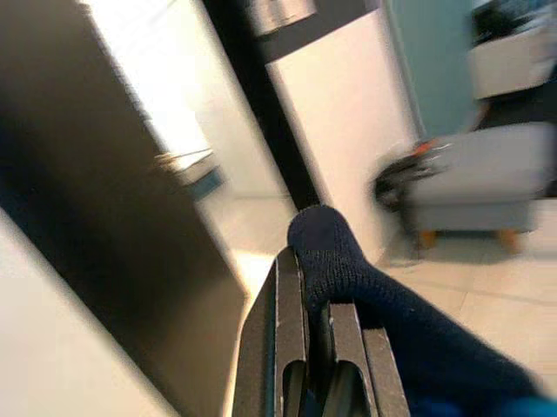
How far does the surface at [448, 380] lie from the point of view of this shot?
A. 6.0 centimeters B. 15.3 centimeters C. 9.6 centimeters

C. 9.6 centimeters

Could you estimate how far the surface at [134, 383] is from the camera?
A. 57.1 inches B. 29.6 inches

B. 29.6 inches

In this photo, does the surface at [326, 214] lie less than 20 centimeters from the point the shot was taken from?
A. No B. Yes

B. Yes

